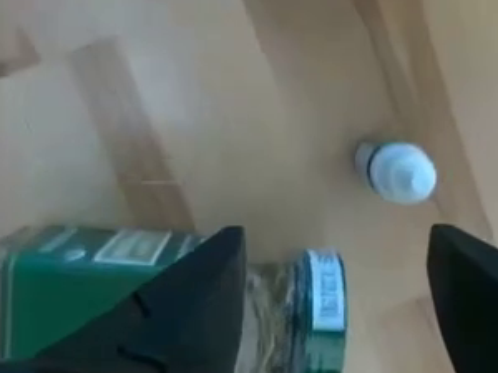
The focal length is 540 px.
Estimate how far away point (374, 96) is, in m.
0.190
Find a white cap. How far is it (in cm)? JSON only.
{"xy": [402, 171], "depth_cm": 15.3}
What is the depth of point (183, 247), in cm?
17.2
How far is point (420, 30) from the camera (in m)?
0.188
